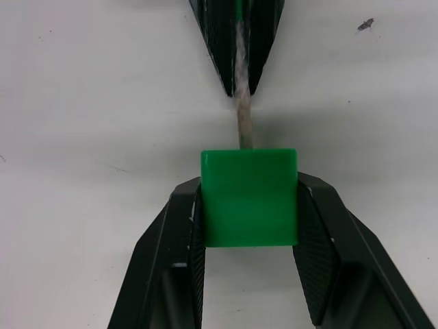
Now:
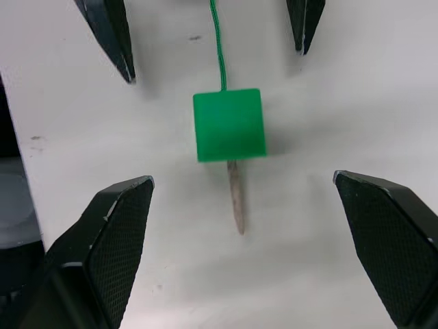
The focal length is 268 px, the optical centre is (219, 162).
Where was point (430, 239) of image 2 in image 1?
on the gripper
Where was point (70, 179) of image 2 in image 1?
[38, 209]
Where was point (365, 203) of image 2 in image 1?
on the gripper
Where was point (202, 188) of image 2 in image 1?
hidden
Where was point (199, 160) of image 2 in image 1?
moved
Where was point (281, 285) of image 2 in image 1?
out of view
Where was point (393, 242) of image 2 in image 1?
on the gripper
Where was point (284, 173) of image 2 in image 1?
hidden
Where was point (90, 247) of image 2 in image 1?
on the gripper
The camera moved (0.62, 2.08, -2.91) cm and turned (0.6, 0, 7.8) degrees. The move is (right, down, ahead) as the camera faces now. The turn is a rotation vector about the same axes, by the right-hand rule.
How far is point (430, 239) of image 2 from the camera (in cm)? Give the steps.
In image 1: it moves with the camera, so can't triangulate
Depth by eye ≈ 5.8 cm
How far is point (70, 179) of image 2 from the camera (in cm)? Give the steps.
In image 1: (38, 209)
Lens distortion: small
Corrected for the turn = (38, 209) rotated by (-0.6, 0, -7.8) degrees = (46, 236)
Shift in y = 236 − 179 = 57 px
Pixels from centre = 236 − 162 = 74 px
Depth = (focal length × move down − pixels from centre × move ahead) / shift = (268 × 2.08 − 74 × (-2.91)) / 57 = (557.44 − (-215.34)) / 57 = 772.78 / 57 = 13.6 cm
